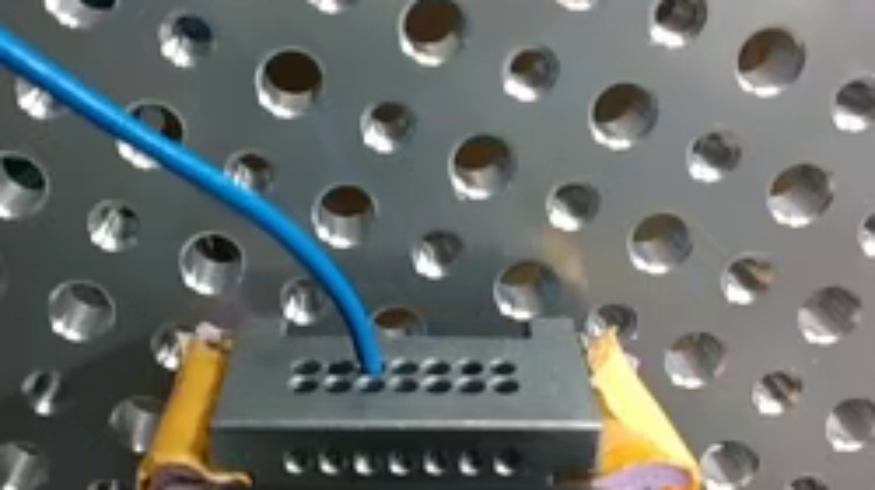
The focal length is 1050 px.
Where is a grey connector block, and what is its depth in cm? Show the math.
Location: (477, 411)
Edges: (218, 405), (592, 400)
Size in the image = sqrt((592 - 218)^2 + (405 - 400)^2) = 374 px
Actual size ≈ 3.8 cm
Distance = focal length * actual size / size in the image = 1050 * 3.8 / 374 = 10.7 cm
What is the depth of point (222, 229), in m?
0.145
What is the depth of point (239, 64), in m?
0.137
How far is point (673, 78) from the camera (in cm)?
14.1
